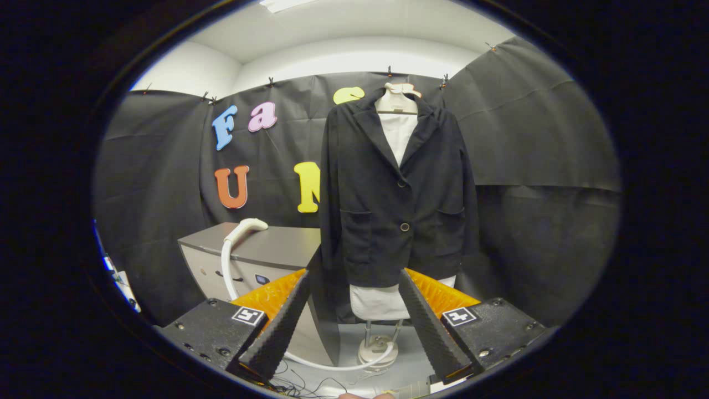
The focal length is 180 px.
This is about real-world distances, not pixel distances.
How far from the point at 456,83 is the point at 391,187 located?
912mm

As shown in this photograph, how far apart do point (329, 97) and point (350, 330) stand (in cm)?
158.2

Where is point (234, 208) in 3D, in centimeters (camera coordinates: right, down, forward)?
(-79.0, 4.3, 91.7)

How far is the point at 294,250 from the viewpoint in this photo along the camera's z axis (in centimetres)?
44.8

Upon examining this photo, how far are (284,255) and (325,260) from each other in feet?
0.42

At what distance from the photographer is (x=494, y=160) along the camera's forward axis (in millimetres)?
562

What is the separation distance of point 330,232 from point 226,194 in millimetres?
888

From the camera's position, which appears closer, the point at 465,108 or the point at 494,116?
the point at 494,116

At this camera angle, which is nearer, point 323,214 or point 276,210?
point 323,214

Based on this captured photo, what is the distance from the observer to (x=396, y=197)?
43.2 cm

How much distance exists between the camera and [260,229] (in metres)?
0.60

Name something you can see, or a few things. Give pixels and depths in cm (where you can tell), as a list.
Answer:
- grey cabinet [260,250]: 42.1 cm
- white dress form [397,130]: 45.2 cm
- dark jacket [396,194]: 43.2 cm
- pale hanger [400,88]

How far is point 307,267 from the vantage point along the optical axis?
36.5 centimetres

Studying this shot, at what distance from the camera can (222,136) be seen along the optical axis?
844 millimetres

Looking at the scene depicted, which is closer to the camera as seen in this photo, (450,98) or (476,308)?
(476,308)

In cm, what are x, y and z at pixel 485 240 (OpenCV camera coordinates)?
(60.0, 20.5, 67.6)

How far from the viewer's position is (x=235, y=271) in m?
0.36

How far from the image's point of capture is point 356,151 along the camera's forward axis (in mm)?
439
